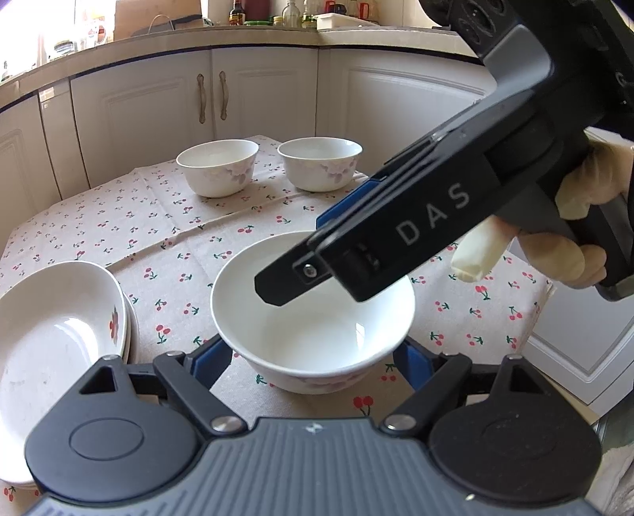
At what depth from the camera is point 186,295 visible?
0.23 m

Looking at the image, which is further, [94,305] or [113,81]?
[113,81]

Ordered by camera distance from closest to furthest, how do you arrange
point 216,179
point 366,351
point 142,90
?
point 366,351
point 216,179
point 142,90

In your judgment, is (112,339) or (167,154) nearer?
(112,339)

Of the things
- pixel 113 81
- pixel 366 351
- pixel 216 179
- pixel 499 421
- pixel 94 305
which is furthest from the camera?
pixel 113 81

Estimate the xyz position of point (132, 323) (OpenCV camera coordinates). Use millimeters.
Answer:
(-114, 36, 158)

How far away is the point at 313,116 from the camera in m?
0.94

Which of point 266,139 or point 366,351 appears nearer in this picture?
point 366,351

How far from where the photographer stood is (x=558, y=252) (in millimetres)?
95

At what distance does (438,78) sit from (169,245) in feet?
2.27

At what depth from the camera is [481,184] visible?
0.06m

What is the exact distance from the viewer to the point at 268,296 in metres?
0.12

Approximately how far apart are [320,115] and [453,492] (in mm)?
1066

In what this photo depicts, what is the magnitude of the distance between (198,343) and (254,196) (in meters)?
0.22

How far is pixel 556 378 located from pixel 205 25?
1.71 meters

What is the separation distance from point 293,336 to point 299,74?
36.11 inches

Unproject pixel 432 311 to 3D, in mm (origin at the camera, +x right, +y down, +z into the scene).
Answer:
(92, 35, 217)

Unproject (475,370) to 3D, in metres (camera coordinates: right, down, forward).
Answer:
(0.056, 0.036, 0.087)

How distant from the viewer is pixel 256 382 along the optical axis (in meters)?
0.17

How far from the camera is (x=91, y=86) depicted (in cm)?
44.7

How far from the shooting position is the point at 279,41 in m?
0.66

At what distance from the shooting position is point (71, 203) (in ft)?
1.21

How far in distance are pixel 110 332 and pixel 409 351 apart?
189 millimetres
